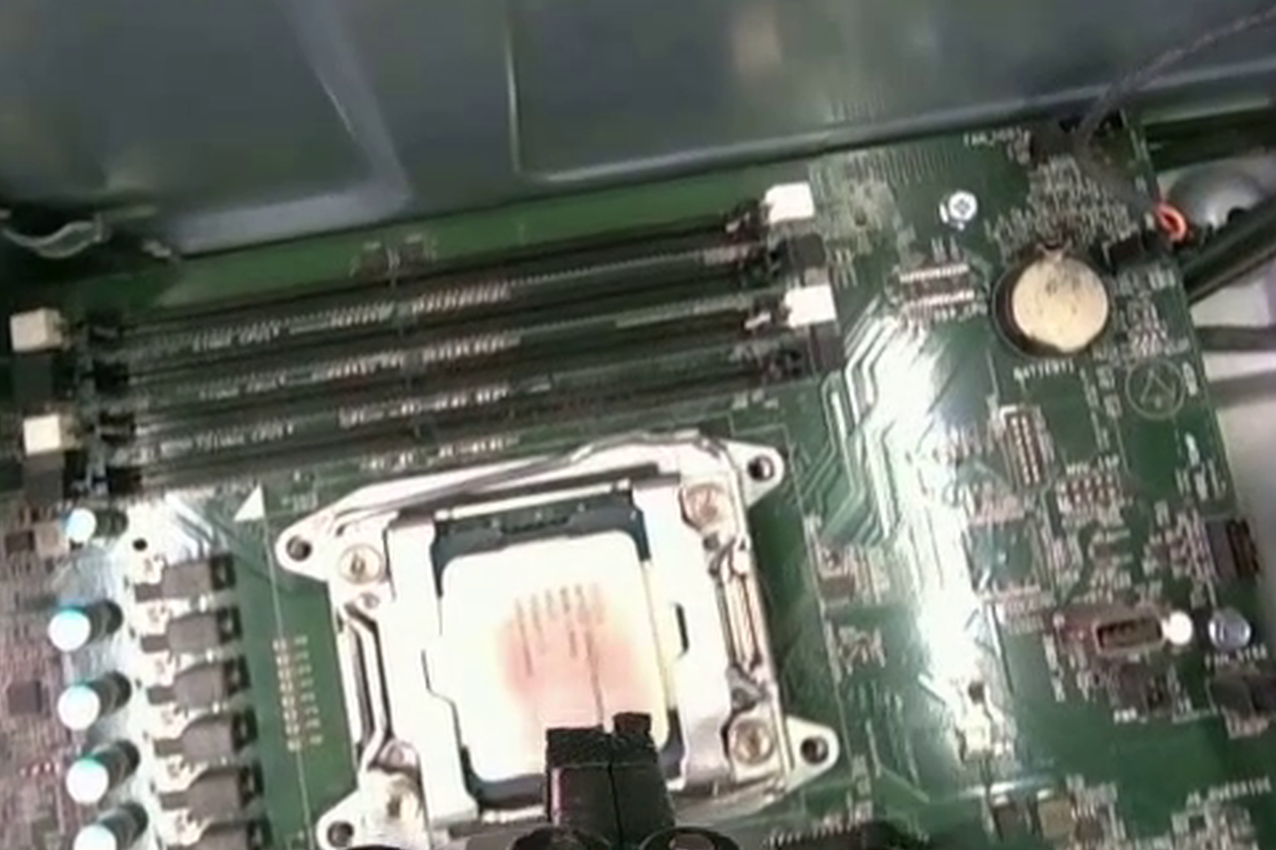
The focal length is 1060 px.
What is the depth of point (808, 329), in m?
0.202
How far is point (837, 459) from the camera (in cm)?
21.4
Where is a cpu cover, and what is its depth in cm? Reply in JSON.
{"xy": [369, 628], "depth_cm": 20.4}
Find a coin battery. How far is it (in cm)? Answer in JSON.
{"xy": [1052, 305], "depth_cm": 21.3}
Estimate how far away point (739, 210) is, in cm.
21.4
